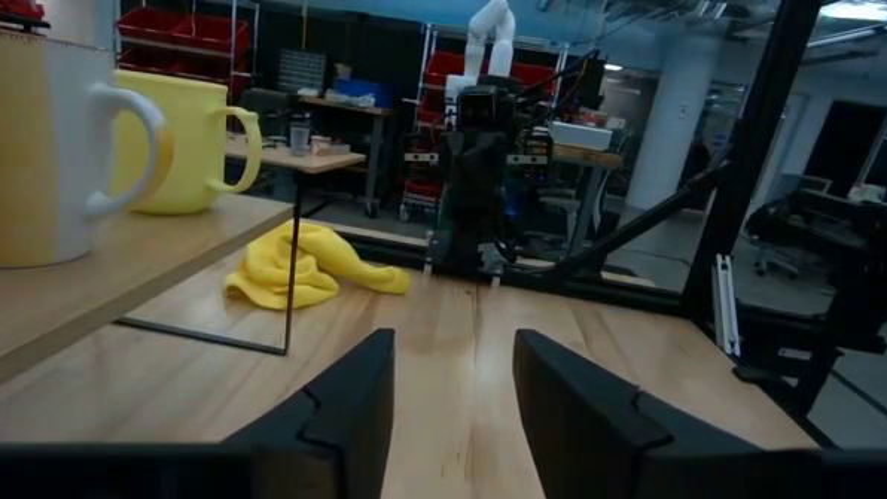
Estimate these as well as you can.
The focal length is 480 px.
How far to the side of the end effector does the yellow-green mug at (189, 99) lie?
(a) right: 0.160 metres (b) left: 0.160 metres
b
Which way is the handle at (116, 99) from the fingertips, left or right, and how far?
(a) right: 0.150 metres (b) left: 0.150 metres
b
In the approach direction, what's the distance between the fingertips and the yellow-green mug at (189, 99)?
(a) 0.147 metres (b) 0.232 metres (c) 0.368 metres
b
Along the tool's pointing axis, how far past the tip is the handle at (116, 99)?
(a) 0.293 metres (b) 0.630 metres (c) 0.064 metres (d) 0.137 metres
d
